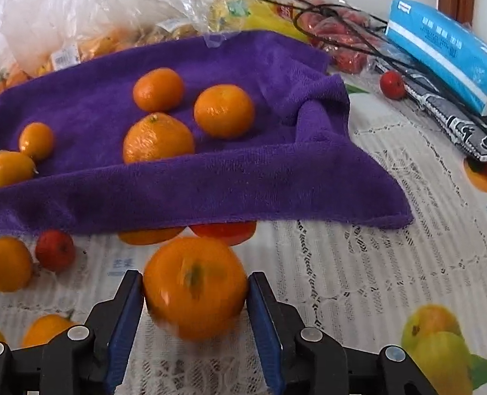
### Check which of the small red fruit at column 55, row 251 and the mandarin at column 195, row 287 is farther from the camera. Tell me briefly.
That's the small red fruit.

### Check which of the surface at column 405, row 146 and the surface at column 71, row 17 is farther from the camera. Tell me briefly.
That's the surface at column 71, row 17.

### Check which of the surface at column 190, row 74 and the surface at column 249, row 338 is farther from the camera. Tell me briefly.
That's the surface at column 190, row 74.

